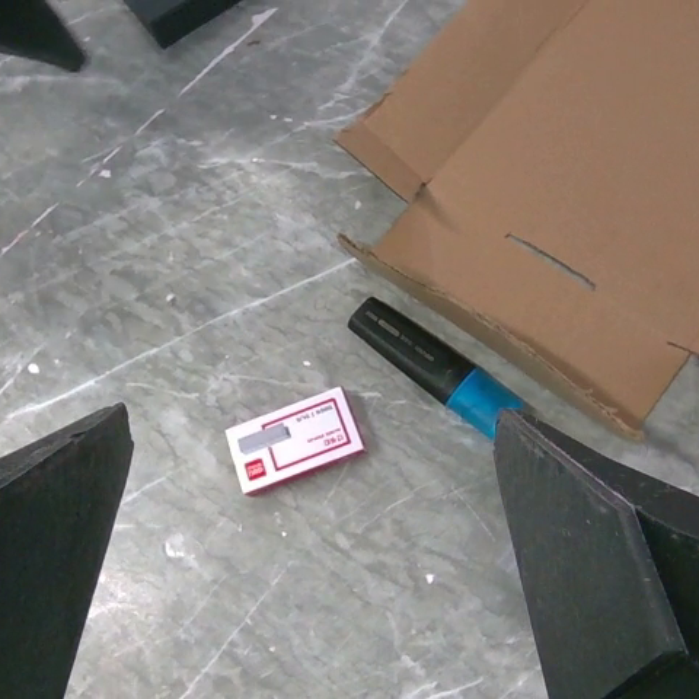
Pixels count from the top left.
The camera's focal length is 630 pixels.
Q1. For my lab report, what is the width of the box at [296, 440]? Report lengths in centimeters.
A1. Roughly 3.7 cm

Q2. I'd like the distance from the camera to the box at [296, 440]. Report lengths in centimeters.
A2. Roughly 33.9 cm

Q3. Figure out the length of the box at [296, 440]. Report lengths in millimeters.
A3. Roughly 68 mm

